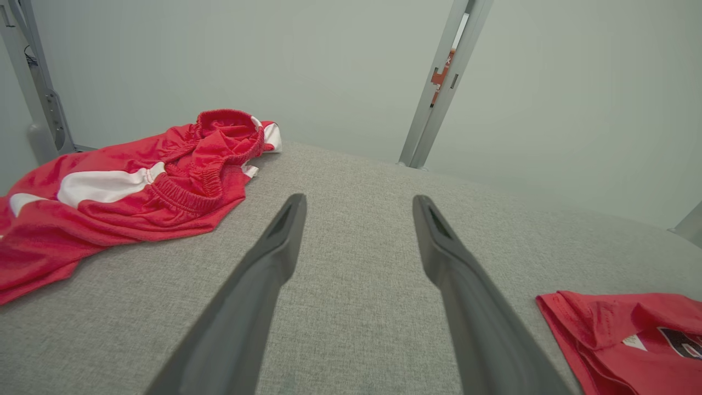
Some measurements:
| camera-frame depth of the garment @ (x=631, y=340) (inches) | 8.9 |
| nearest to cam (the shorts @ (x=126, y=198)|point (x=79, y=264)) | point (x=79, y=264) |
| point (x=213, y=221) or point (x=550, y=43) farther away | point (x=550, y=43) |
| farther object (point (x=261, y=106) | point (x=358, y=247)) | point (x=261, y=106) |
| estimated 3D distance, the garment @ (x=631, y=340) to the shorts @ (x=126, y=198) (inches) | 18.2 |
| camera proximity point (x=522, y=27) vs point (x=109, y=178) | point (x=109, y=178) |
